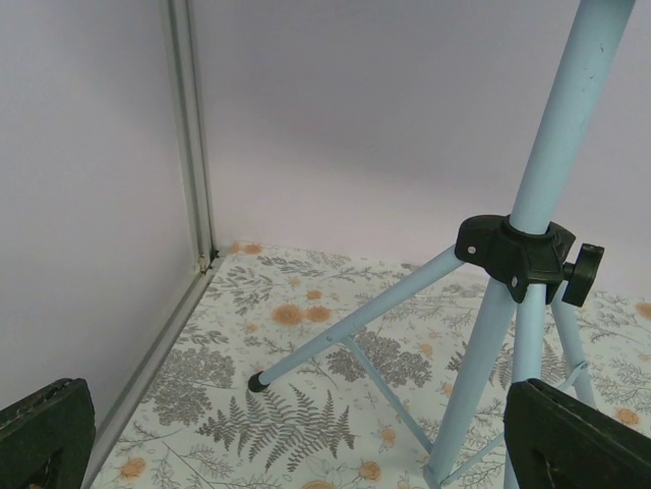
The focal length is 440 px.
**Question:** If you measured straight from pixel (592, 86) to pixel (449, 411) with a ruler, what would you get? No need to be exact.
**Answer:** I'd say 22 centimeters.

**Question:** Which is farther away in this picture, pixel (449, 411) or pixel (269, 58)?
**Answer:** My answer is pixel (269, 58).

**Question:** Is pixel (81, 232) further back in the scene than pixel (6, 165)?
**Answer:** Yes.

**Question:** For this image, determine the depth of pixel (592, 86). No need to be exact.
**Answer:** Close to 20 centimeters.

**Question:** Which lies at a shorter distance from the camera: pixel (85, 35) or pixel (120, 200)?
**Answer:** I'd say pixel (85, 35).

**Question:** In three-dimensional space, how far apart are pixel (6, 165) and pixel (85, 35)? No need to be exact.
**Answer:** Approximately 15 centimeters.

